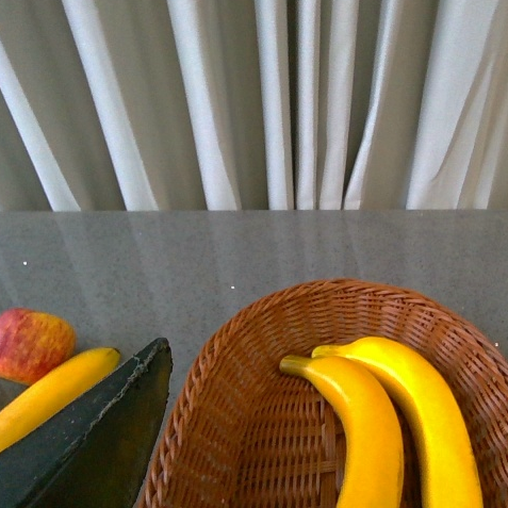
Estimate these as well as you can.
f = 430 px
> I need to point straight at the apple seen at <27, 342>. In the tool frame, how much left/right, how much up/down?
left by 0.250 m, down by 0.171 m
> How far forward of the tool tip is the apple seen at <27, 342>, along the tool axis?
about 0.195 m
